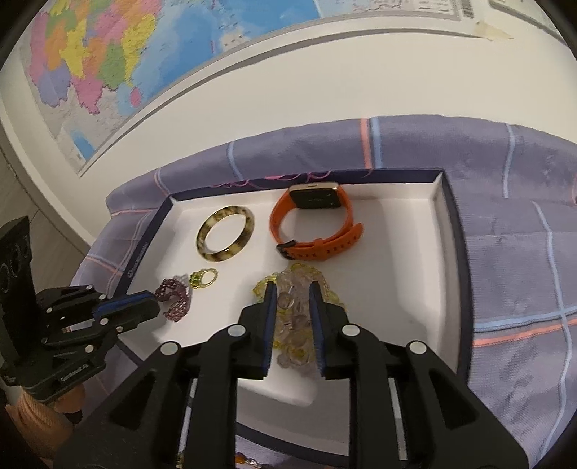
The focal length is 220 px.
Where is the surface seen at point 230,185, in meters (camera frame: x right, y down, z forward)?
(-0.061, -0.047, 0.213)

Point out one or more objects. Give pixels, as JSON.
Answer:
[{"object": "clear bead bracelet", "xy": [292, 317]}, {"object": "yellow beads", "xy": [263, 285]}]

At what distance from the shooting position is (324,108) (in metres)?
0.208

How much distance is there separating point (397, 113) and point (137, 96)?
1.155 ft

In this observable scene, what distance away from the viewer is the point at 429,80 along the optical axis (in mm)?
145

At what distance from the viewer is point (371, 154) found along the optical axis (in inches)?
8.12

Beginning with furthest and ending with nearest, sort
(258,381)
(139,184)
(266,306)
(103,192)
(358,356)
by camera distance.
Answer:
1. (103,192)
2. (139,184)
3. (258,381)
4. (266,306)
5. (358,356)

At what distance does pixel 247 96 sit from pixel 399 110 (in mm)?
167

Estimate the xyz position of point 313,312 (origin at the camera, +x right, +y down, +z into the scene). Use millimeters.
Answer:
(10, 36, 96)

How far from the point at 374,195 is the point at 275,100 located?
15.0 centimetres

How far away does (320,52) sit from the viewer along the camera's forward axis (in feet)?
0.521

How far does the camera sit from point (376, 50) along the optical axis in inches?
5.58

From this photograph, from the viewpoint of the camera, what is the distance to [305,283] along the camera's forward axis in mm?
134

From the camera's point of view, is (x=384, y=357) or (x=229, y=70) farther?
(x=229, y=70)

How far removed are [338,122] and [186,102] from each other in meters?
0.197

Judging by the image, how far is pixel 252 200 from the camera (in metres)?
0.216

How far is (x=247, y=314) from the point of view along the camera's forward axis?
0.090m

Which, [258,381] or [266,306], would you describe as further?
[258,381]
